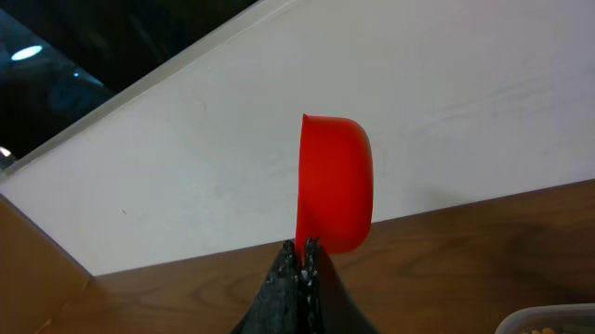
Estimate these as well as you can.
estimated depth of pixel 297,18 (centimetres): 37.3
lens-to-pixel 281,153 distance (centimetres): 48.4
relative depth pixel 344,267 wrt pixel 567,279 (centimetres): 15.6
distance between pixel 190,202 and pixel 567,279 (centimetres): 57.3
